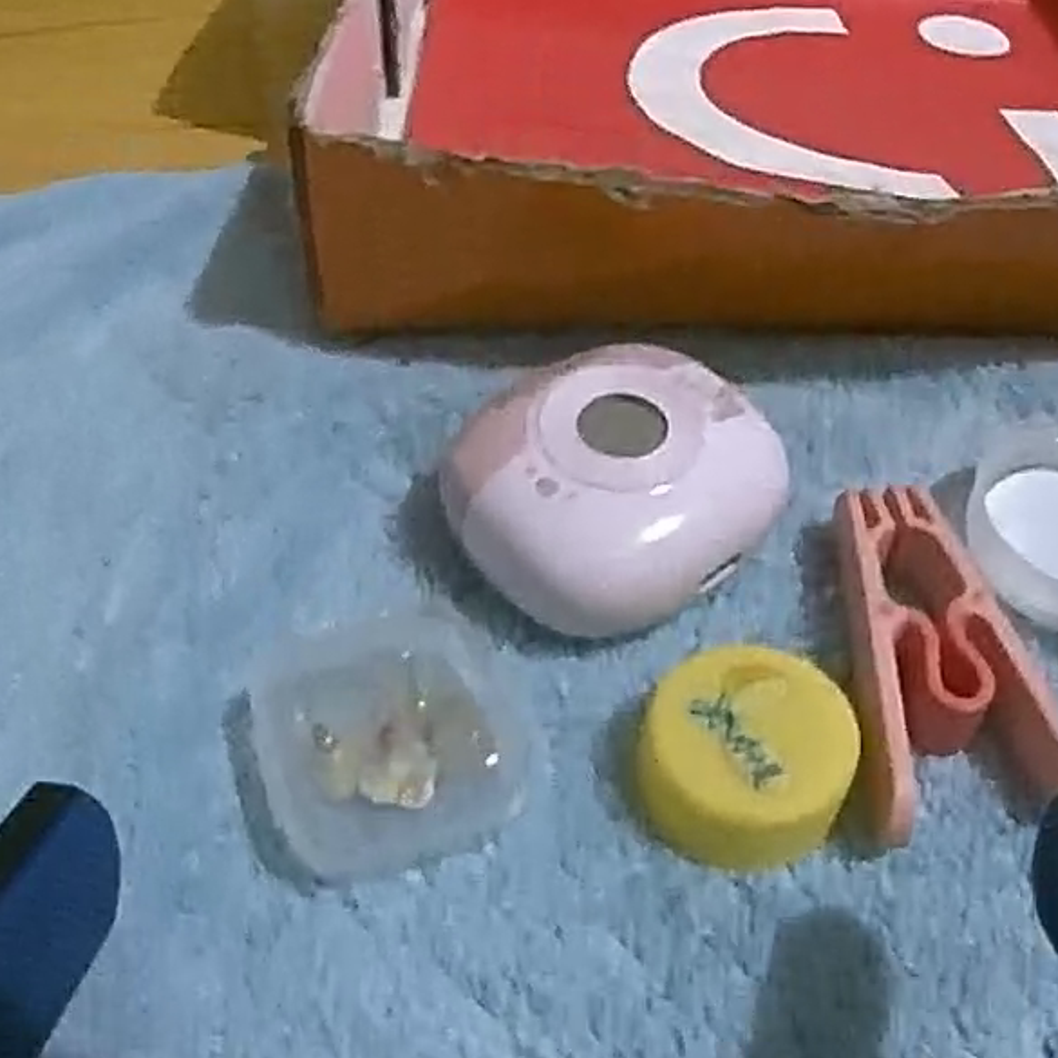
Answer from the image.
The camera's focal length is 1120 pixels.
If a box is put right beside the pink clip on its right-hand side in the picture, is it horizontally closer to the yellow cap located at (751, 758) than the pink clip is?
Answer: no
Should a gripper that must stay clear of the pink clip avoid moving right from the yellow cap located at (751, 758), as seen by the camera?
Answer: yes
